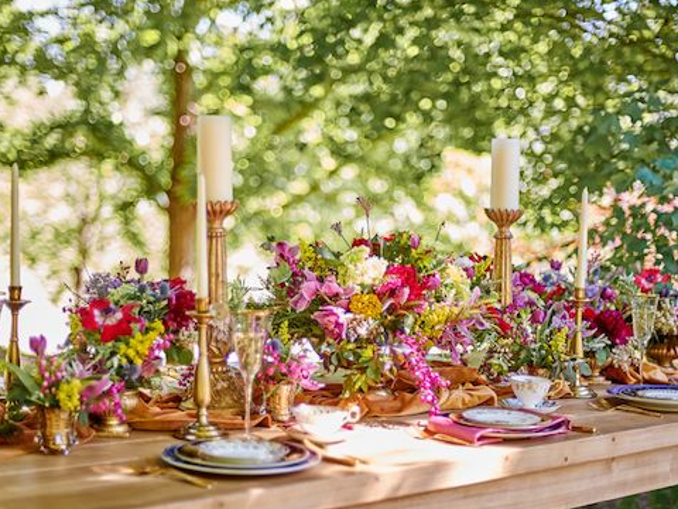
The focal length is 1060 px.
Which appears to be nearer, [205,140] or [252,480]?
[252,480]

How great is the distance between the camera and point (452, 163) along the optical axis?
5829mm

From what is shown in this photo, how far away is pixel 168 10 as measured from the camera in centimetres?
485

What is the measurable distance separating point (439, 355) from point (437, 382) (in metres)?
0.36

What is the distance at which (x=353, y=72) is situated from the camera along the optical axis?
525 cm

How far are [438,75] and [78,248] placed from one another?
2.20 metres

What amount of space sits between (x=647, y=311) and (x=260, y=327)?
1.09 metres

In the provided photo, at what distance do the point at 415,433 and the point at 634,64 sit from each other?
10.5 ft

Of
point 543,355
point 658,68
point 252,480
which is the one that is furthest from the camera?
point 658,68

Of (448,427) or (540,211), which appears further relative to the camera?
(540,211)

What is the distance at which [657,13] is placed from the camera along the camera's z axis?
4569mm

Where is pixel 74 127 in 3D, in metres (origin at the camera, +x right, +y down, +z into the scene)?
(-1.33, -0.63, 5.30)

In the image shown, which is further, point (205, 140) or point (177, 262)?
point (177, 262)

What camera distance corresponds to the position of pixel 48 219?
5.73 m

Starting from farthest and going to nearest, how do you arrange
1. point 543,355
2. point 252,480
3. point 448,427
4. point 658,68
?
point 658,68 → point 543,355 → point 448,427 → point 252,480

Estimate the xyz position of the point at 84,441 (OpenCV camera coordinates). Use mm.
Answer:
(-431, 316, 1784)

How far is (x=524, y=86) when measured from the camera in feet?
16.4

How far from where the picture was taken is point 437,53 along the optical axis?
4963 millimetres

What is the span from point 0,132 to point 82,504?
14.0 feet

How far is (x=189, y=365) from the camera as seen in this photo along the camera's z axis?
2.12m

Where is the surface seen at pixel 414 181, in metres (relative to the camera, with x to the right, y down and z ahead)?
(0.40, -0.38, 5.61)

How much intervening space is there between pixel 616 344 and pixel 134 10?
10.3ft

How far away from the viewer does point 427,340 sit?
2.08 meters
